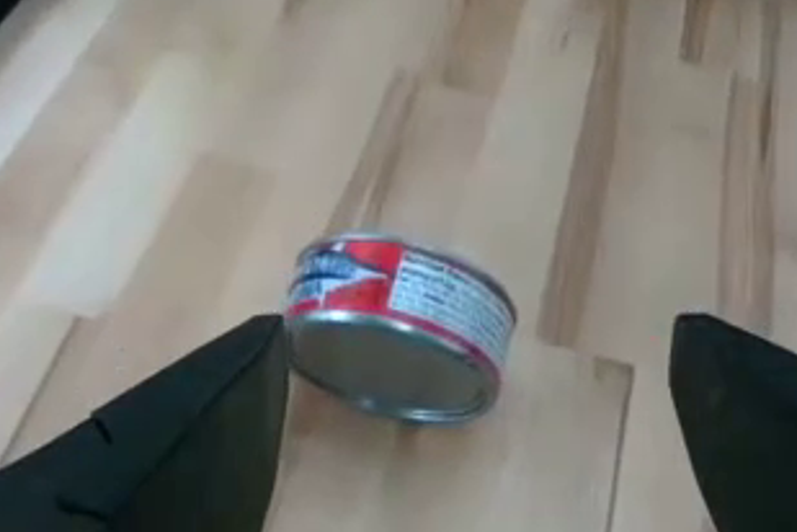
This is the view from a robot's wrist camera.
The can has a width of 3.1 inches.
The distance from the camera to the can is 10.6 inches.
